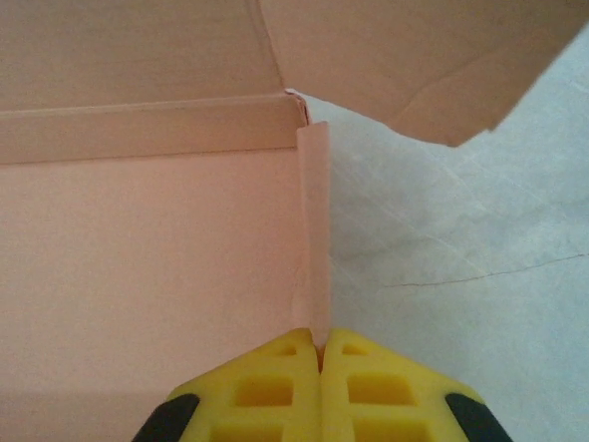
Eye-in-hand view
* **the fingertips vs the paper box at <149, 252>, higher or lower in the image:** Lower
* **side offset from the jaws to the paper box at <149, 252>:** Left 0.05 metres
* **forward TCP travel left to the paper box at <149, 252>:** 0.04 metres
